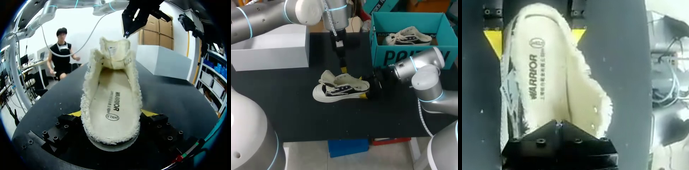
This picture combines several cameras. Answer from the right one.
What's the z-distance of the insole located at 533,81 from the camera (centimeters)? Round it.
20

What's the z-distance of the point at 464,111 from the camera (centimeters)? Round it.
20

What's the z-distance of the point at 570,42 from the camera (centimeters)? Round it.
20

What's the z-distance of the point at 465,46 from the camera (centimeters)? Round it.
20

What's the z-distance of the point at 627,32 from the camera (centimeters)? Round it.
30

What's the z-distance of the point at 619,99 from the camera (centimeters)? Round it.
29

